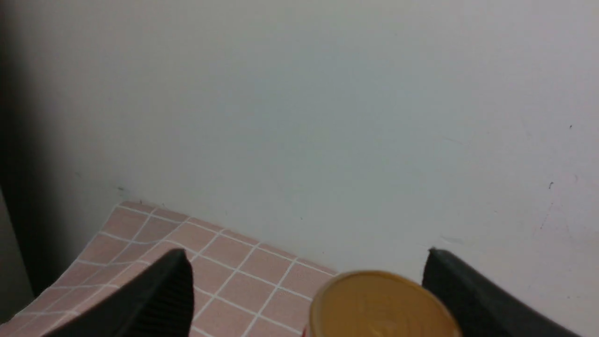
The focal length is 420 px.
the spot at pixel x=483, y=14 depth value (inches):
10.8
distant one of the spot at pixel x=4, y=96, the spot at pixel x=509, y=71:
spot at pixel x=4, y=96
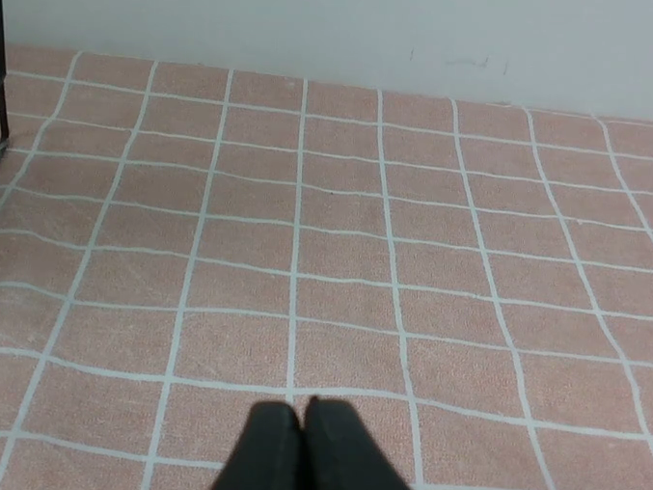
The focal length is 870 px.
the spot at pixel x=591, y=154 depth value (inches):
22.2
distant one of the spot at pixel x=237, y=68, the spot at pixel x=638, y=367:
spot at pixel x=237, y=68
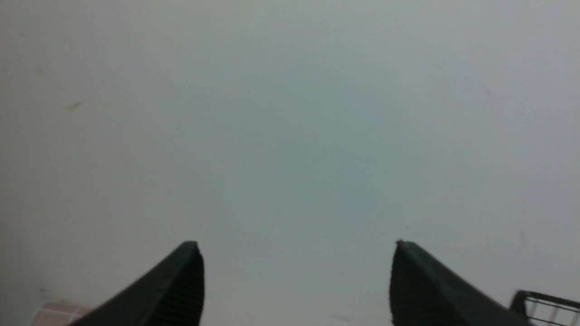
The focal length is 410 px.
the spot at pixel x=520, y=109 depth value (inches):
13.9
